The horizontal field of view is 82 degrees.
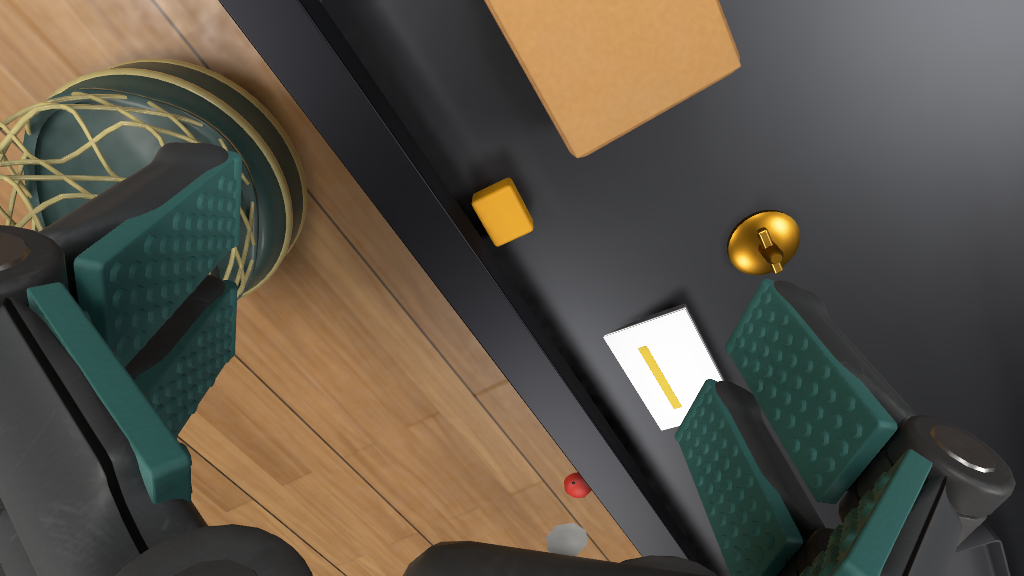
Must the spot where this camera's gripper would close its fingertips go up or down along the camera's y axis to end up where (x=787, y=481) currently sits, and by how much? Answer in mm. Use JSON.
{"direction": "down", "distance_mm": 33}

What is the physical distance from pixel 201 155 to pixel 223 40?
1427 mm

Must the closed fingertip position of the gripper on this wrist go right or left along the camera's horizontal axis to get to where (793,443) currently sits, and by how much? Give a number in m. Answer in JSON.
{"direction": "right", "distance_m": 0.058}

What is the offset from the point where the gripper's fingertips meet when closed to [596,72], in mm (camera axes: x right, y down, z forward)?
(62, -152, 263)

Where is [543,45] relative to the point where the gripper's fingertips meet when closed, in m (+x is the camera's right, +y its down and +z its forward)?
(0.026, -0.167, 0.254)

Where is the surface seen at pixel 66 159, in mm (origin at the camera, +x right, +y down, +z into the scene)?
(-772, -223, 1019)

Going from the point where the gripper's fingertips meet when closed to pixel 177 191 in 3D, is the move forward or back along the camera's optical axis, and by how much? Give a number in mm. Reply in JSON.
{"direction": "back", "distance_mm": 40}

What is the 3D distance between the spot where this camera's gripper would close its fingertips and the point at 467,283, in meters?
0.402

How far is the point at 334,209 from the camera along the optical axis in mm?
1505

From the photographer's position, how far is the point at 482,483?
6.642 feet

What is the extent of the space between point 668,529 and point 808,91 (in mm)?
513

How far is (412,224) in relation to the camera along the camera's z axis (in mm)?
505

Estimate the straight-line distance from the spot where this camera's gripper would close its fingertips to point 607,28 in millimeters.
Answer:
312

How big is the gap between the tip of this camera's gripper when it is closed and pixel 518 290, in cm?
45.7

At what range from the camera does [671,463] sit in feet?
2.363

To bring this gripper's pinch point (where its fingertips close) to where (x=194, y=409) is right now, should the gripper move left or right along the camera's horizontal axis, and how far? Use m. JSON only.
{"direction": "left", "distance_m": 0.060}

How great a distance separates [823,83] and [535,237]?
0.911ft

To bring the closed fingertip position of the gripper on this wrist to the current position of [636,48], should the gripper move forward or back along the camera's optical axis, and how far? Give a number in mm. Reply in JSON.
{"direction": "forward", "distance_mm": 255}

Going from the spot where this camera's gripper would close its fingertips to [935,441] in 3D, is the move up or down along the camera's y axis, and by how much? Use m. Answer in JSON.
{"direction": "down", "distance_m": 0.017}

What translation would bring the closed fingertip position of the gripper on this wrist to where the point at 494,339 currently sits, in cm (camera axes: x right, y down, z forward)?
(-1.2, 4.3, 43.2)
